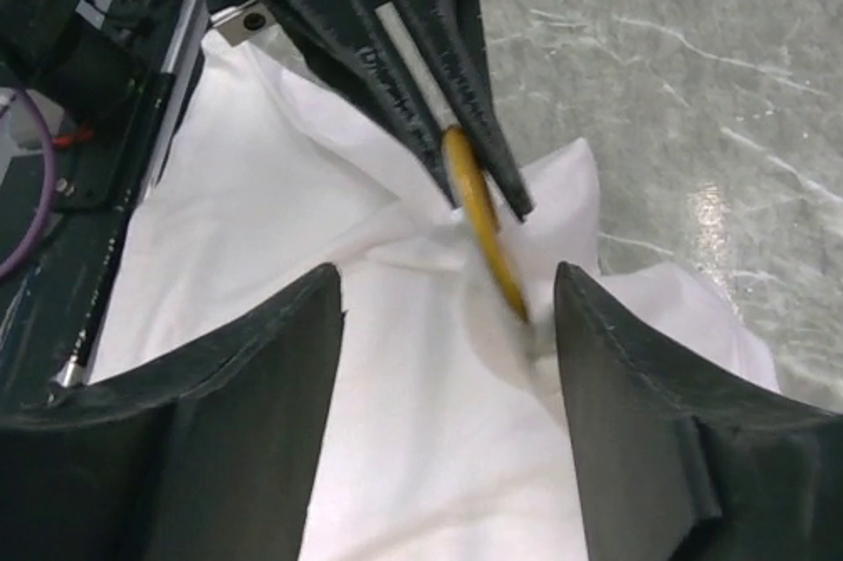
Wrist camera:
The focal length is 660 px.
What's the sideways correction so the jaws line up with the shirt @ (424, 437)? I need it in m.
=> Left 0.018 metres.
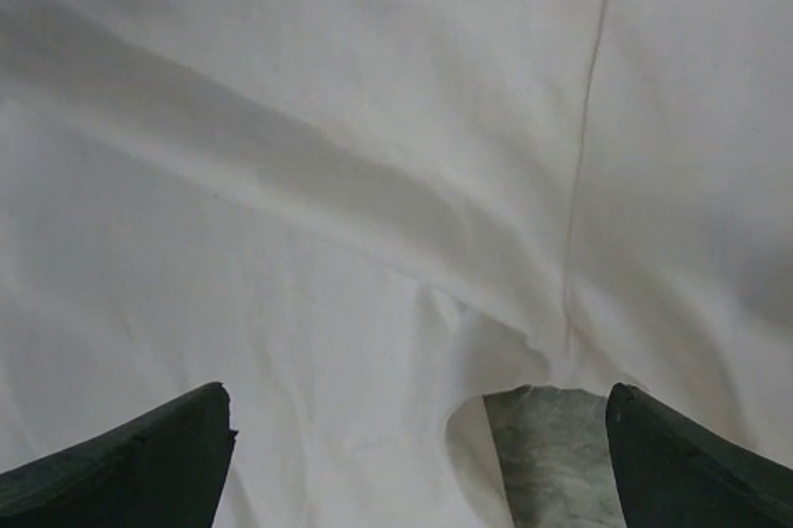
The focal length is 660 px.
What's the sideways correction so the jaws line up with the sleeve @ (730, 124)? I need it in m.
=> Right 0.079 metres.
